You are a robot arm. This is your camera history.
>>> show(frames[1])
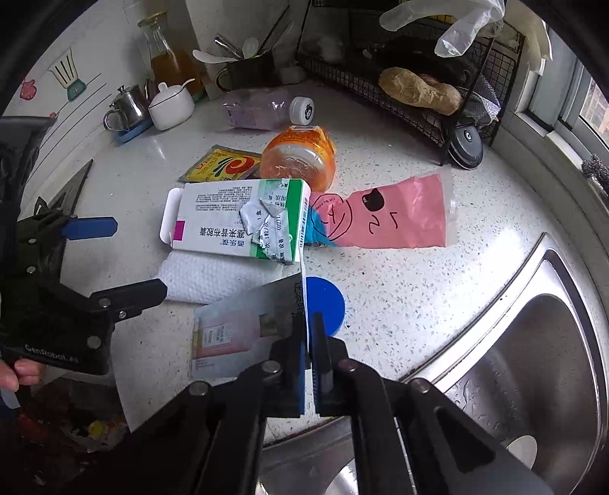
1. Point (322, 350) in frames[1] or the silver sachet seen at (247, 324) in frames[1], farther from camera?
the silver sachet seen at (247, 324) in frames[1]
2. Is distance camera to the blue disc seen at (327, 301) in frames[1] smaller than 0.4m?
yes
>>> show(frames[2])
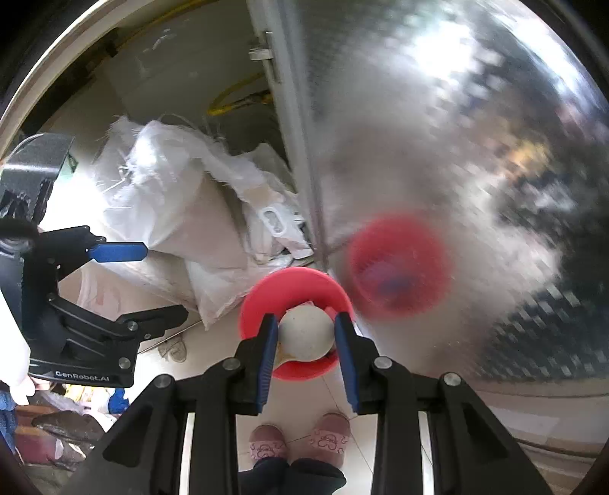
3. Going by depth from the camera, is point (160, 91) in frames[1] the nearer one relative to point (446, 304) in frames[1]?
no
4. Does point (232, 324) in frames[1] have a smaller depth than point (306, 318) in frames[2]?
no
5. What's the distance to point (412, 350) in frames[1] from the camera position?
0.141m
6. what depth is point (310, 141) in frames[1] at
0.164m
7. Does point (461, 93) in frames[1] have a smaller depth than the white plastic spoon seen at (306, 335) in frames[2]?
no
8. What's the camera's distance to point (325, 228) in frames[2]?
0.370m
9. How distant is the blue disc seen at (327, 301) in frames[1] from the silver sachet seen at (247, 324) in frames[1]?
0.053m
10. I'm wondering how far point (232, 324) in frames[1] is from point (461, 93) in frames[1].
0.322m
